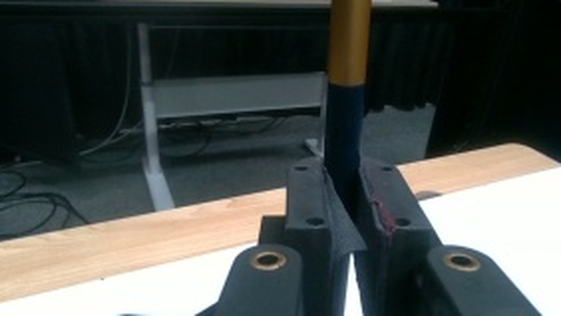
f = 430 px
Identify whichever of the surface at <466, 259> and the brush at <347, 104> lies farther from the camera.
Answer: The brush at <347, 104>
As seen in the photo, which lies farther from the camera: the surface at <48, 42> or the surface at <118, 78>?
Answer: The surface at <118, 78>
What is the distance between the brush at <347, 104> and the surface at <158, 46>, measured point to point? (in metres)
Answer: 1.54 meters
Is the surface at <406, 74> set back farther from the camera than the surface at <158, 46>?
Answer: Yes
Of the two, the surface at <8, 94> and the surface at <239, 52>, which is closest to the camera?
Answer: The surface at <8, 94>
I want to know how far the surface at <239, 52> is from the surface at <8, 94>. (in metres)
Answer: 0.79 meters
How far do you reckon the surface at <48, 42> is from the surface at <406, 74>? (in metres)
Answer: 1.79 meters
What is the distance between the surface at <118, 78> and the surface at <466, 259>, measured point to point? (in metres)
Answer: 1.76 meters
